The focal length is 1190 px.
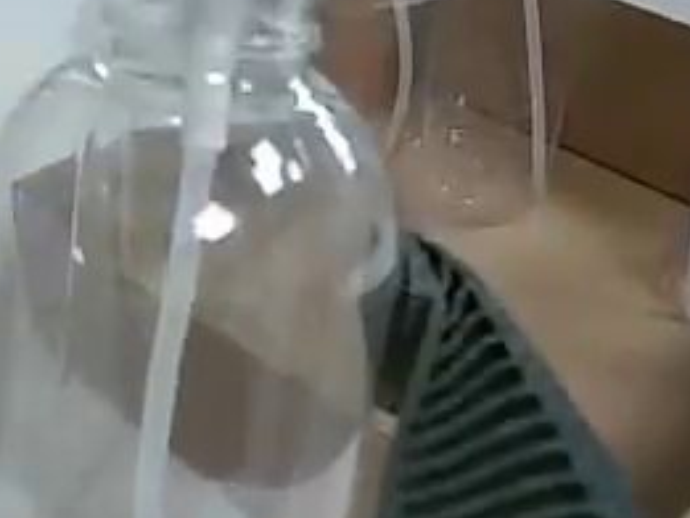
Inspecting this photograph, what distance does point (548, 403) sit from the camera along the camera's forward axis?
0.105 meters

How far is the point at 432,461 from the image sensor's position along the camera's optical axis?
102 millimetres

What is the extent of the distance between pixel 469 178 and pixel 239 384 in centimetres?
20.9

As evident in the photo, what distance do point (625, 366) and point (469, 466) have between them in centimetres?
20.8

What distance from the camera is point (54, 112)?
110mm

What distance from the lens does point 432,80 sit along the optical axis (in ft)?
0.949

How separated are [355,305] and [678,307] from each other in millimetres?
212

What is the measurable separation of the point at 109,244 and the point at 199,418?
0.071 feet

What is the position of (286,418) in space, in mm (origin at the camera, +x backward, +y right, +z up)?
(-124, -6, -16)

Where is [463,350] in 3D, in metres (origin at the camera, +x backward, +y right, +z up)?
(-0.115, 0.011, -0.008)

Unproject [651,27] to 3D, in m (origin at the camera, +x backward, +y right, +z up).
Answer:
(-0.309, 0.077, 0.059)

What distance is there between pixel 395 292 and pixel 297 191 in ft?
0.062

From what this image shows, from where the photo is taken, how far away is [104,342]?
11.6cm

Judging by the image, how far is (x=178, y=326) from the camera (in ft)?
0.375

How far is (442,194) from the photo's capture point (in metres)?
0.324

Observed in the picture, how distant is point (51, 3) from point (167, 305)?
337 mm

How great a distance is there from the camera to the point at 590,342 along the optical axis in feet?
1.002

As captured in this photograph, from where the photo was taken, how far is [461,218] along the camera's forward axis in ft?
1.078
